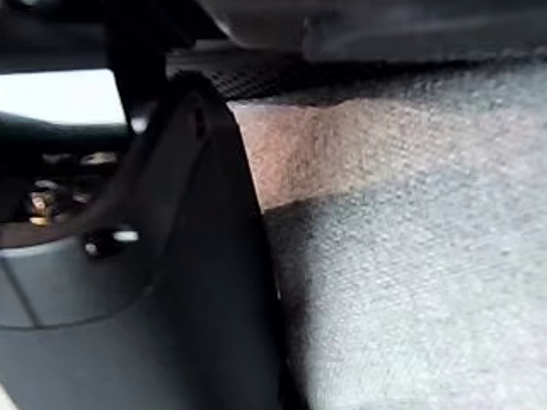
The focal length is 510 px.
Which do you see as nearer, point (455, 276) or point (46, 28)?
point (46, 28)

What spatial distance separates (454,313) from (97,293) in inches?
2.02

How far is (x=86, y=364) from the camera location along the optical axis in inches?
2.59

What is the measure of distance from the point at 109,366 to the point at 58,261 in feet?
0.059

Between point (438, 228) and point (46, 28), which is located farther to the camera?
point (438, 228)

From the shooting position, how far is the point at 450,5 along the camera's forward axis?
6.2cm

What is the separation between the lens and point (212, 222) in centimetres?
6.4

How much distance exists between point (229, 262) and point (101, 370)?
0.79 inches

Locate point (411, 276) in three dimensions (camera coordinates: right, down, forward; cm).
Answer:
(2.1, 1.1, 7.5)

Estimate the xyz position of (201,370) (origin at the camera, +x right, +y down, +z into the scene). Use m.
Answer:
(-0.009, 0.021, 0.066)

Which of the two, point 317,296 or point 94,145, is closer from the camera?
point 94,145

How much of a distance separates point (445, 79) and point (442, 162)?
1.2 centimetres

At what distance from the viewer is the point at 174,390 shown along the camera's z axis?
6.8 centimetres

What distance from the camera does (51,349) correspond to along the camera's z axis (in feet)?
0.213

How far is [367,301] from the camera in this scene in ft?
0.252

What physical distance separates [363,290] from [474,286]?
0.017 meters

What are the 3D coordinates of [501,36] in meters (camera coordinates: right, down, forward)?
(0.030, -0.023, 0.067)

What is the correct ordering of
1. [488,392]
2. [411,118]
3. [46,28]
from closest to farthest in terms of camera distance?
[46,28]
[411,118]
[488,392]

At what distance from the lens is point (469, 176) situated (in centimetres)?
7.0

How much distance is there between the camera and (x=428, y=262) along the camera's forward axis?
0.240 feet

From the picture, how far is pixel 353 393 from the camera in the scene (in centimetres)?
8.4

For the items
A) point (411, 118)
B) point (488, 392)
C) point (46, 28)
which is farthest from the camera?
point (488, 392)
